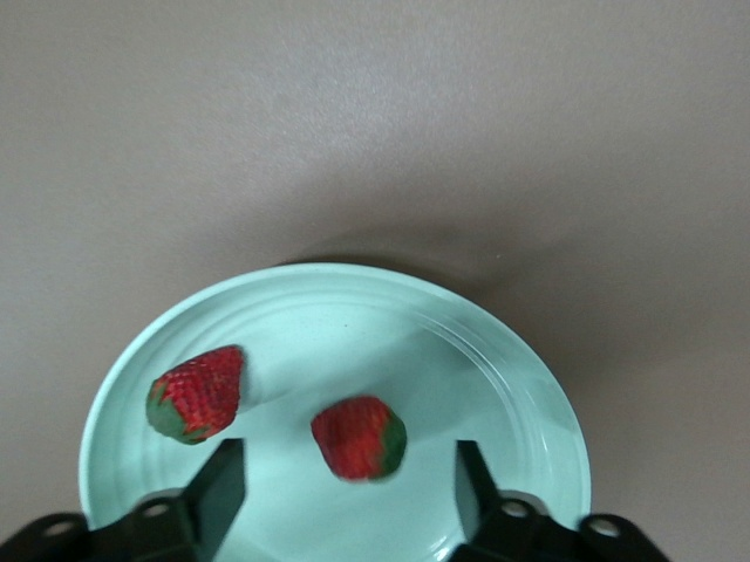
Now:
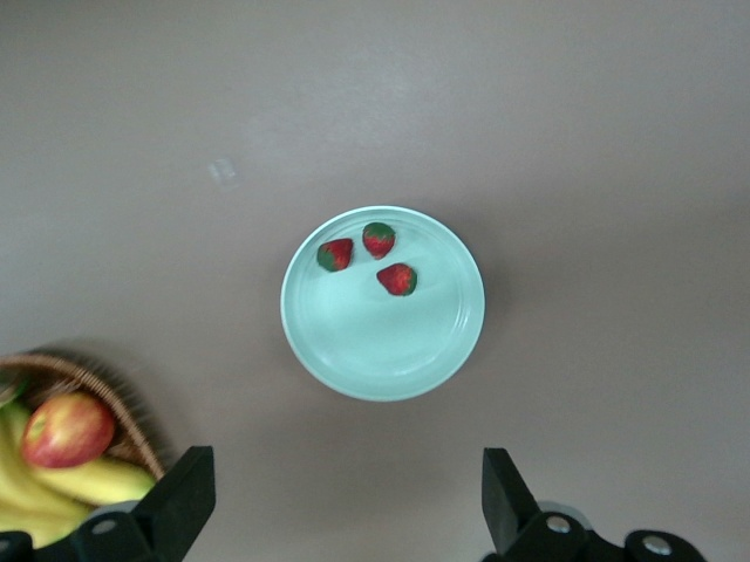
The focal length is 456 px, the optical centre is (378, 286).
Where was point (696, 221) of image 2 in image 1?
out of view
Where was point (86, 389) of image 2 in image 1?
out of view
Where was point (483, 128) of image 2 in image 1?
[529, 22]
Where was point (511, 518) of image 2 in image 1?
on the gripper
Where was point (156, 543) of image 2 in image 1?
on the gripper
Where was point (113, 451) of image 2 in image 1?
out of view
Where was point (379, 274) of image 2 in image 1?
[316, 428]
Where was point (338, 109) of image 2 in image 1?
[141, 29]
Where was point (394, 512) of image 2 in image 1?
out of view
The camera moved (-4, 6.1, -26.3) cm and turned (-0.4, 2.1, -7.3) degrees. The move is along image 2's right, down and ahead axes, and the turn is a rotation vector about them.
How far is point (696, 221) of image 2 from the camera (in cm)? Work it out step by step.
In image 1: out of view, so can't triangulate
Depth by eye ≈ 43.9 cm
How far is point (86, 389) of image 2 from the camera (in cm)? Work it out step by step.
In image 1: out of view, so can't triangulate
Depth by eye ≈ 47.8 cm
